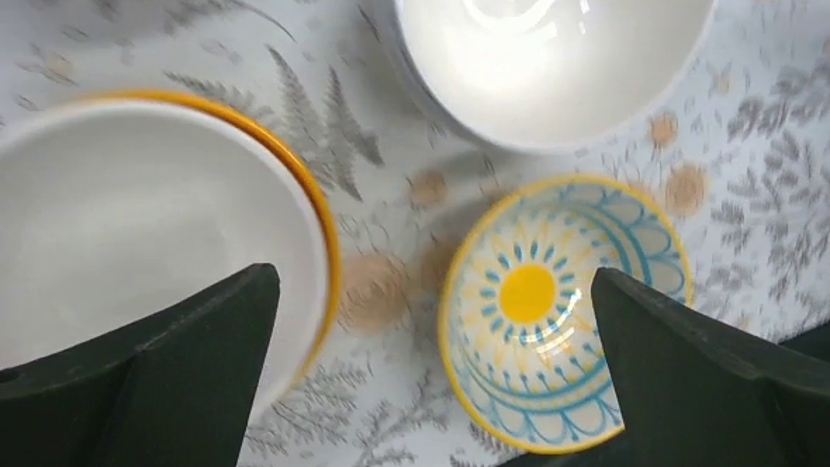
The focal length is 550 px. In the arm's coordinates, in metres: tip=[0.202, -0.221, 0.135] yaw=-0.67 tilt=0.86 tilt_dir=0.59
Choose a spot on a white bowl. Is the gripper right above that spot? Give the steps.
White bowl: at (135, 203)
Spot straight below the gripper: (352, 232)
Offset right in the picture: about -0.090 m
Offset up in the picture: about 0.015 m
Picture right, in the arm's axes = (cos(yaw), sin(yaw)) = (cos(-0.67), sin(-0.67)) = (0.784, -0.621)
Picture up, in the arm's axes = (-sin(yaw), cos(yaw)) = (0.621, 0.784)
Move = offset right * picture right + offset up * picture up = -0.090 * (0.784, -0.621) + 0.015 * (0.621, 0.784) = (-0.061, 0.068) m
Goal = tip + move = (0.202, -0.221) + (-0.061, 0.068) = (0.141, -0.153) m
Length of the move = sqrt((-0.061)^2 + 0.068^2) = 0.091 m
Lined up (within 0.02 m)? 0.091 >= 0.02, so no
